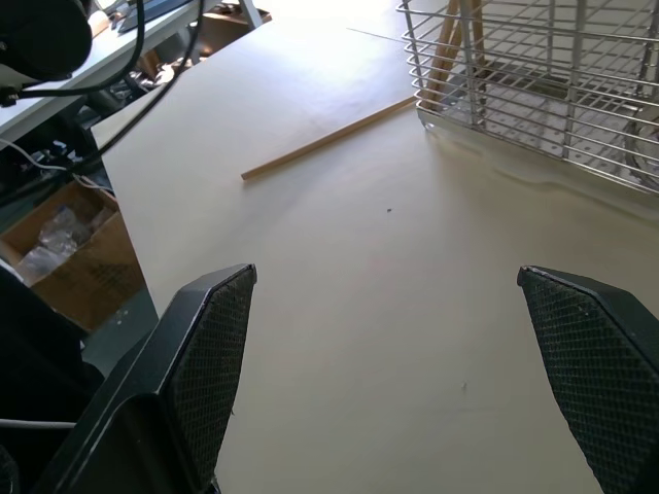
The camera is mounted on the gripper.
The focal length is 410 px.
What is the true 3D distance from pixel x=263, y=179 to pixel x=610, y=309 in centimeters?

35.7 cm.

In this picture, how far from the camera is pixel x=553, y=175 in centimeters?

27.6 cm.

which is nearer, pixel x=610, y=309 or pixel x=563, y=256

Pixel x=610, y=309.

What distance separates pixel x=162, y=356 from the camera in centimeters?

6.1 cm.

